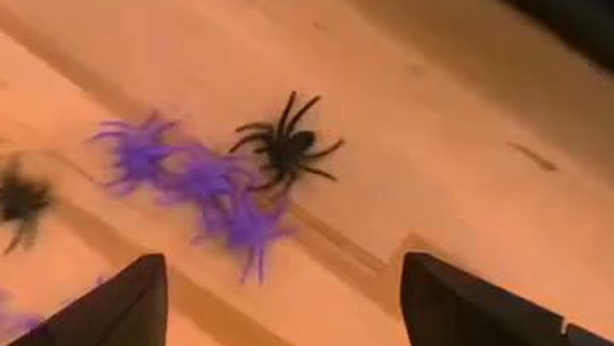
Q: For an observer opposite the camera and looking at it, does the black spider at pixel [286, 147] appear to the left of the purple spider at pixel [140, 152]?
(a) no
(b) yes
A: b
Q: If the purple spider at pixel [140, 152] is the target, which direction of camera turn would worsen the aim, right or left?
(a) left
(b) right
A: b
